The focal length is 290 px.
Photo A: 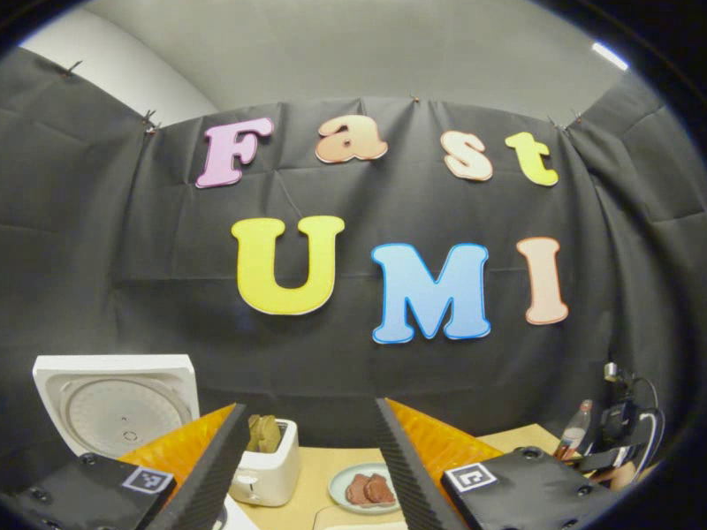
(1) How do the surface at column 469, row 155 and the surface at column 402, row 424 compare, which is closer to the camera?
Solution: The surface at column 402, row 424
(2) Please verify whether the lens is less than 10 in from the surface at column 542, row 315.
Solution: No
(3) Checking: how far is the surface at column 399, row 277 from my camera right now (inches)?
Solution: 33.1 in
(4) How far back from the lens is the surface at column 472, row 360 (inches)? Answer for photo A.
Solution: 30.7 in
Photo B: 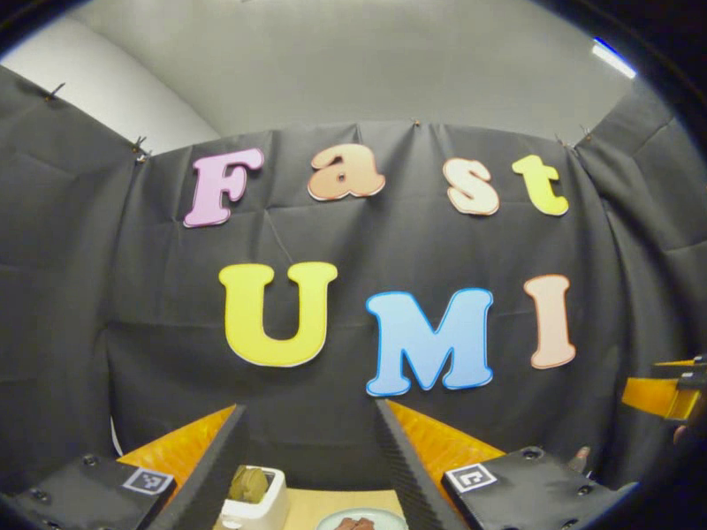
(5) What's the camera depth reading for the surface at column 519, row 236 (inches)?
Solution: 32.4 in
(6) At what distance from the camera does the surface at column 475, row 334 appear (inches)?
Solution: 29.3 in
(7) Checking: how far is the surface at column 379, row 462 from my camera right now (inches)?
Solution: 26.0 in
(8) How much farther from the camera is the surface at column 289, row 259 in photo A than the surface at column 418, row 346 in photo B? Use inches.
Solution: 4.5 in
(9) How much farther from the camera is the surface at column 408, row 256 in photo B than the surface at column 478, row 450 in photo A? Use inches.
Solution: 29.1 in
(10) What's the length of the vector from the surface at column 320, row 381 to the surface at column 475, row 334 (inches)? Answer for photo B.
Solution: 18.5 in
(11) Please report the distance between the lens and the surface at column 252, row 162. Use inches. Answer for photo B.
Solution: 37.0 in
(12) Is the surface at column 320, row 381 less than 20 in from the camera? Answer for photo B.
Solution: No
